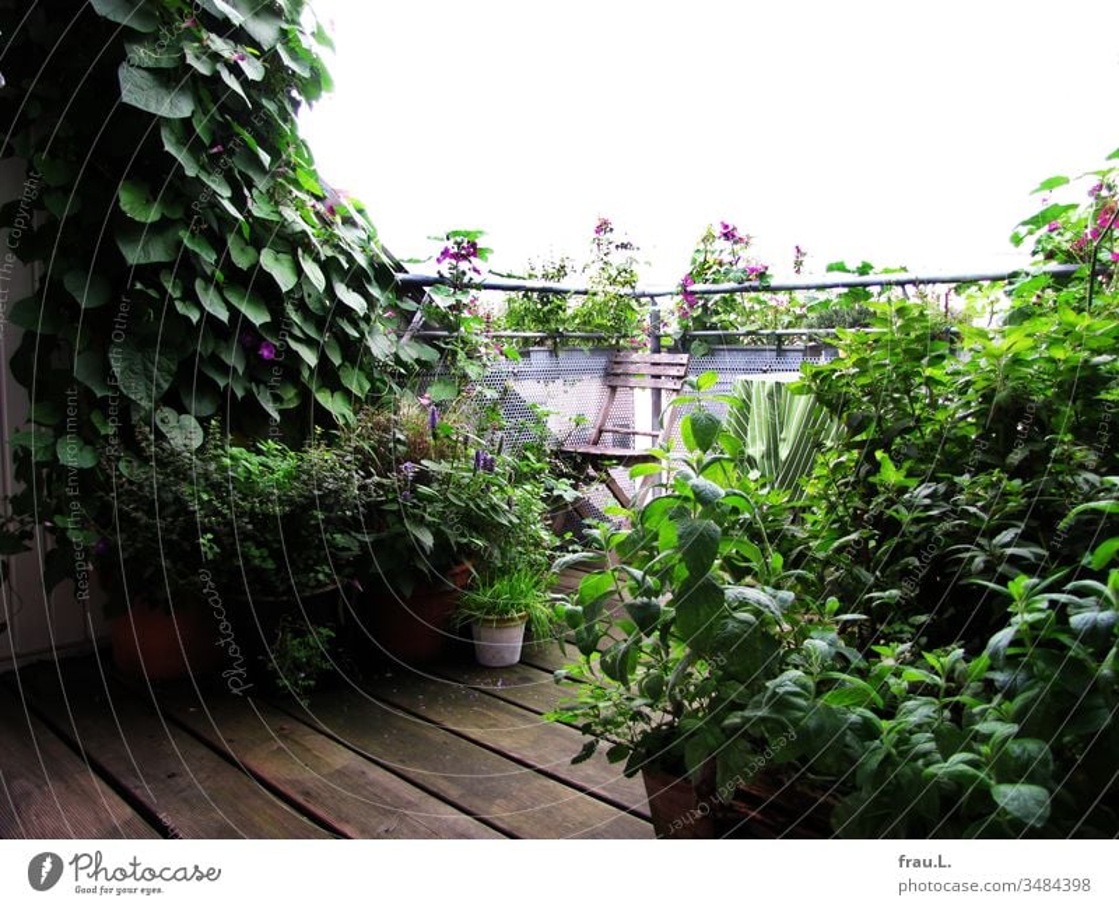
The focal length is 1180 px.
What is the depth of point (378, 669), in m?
3.297
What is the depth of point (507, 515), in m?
3.456
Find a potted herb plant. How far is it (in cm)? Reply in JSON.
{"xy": [690, 637], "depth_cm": 189.5}
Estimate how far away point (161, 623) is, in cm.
312.5
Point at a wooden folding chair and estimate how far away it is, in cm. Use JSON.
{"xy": [606, 430], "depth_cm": 475.4}
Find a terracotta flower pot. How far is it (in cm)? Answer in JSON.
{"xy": [164, 641], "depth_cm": 313.8}
